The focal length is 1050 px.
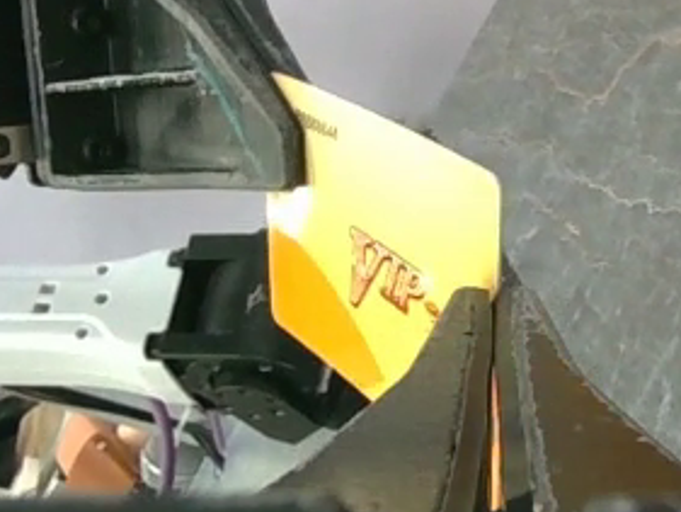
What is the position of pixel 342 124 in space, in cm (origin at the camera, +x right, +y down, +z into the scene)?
(0.1, -2.4, 18.9)

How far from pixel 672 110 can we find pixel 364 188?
1.066 ft

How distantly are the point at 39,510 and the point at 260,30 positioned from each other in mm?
191

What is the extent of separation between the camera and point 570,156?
53.7 cm

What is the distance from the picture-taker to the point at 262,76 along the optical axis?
20.9 centimetres

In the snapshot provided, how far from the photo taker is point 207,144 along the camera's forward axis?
0.224m

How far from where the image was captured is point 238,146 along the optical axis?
0.703ft

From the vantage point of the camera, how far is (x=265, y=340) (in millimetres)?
486

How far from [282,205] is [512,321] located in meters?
0.095

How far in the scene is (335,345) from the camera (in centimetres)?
19.5

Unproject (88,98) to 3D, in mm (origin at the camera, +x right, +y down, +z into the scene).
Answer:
(-57, -37, 253)

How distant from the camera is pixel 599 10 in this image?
56.2 cm

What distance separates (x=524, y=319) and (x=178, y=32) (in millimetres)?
130

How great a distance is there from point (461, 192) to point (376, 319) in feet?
0.116

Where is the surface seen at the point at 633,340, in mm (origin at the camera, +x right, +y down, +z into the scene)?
(125, 36, 435)

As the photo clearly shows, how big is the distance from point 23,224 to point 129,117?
1.976 ft

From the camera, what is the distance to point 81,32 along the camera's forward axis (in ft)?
0.816

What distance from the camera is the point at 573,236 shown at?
0.511m
